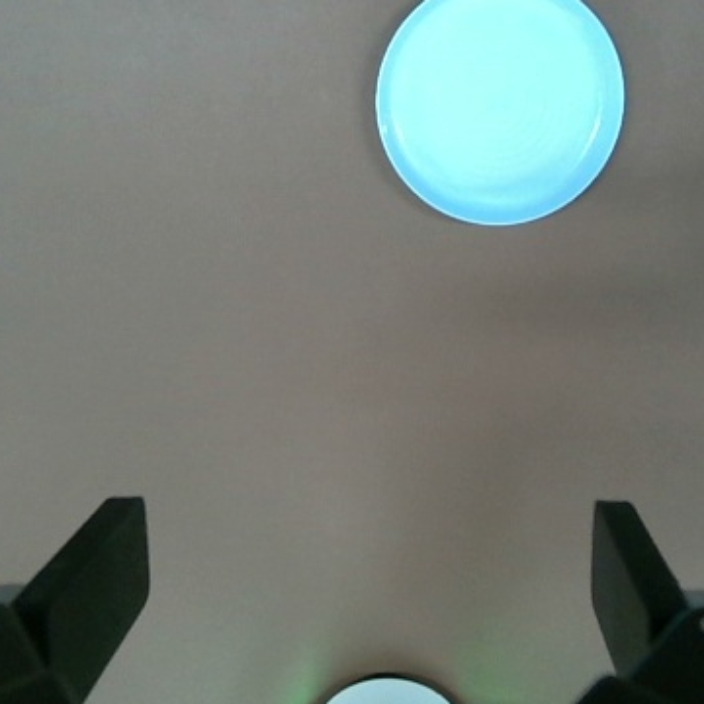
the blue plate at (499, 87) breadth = 7.4 inches
